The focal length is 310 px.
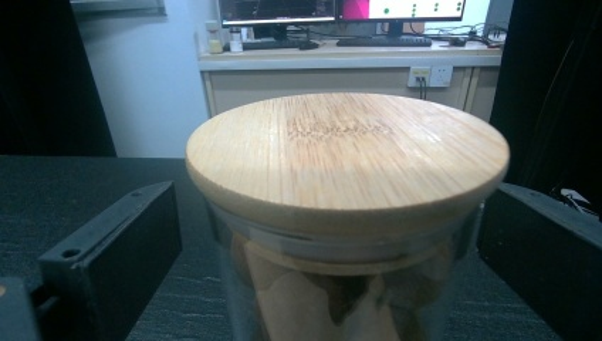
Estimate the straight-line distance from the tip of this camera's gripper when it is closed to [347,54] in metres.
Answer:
1.36

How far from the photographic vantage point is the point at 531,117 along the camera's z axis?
113.3cm

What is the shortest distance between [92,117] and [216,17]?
0.74 metres

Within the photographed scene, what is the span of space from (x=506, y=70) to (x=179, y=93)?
4.517 feet

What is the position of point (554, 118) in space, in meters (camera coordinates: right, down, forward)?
(0.873, -0.177, 1.052)

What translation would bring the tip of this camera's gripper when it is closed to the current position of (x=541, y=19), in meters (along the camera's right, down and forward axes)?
(0.771, -0.495, 0.879)

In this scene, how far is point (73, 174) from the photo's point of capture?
0.27 m

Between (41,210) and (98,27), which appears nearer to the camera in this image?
(41,210)

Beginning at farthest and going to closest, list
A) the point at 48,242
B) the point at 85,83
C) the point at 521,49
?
the point at 85,83
the point at 521,49
the point at 48,242

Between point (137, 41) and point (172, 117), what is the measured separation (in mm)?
366

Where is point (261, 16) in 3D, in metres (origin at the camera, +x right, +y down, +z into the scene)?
(-0.198, -0.788, 1.575)

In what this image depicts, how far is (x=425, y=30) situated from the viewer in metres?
1.55

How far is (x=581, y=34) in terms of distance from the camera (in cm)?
93.9

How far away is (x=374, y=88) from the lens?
1.39 metres

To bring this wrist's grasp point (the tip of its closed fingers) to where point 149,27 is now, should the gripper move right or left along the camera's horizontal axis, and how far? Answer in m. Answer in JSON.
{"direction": "left", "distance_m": 0.675}

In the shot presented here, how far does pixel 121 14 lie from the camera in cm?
134.2

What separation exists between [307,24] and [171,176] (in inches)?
60.33

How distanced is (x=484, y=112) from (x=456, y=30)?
0.45 meters

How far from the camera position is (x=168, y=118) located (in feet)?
5.12

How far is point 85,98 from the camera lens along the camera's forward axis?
1323 millimetres

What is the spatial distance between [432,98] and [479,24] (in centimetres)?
47.8

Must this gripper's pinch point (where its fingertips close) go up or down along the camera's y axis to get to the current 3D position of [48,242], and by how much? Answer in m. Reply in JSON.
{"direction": "down", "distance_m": 0.038}

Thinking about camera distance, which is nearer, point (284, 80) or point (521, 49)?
point (521, 49)

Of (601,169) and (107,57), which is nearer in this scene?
(601,169)

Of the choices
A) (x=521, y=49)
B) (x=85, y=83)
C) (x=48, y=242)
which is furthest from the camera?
(x=85, y=83)

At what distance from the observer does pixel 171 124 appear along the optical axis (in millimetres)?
1573

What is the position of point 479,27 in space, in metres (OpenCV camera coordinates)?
(0.857, -0.684, 1.470)
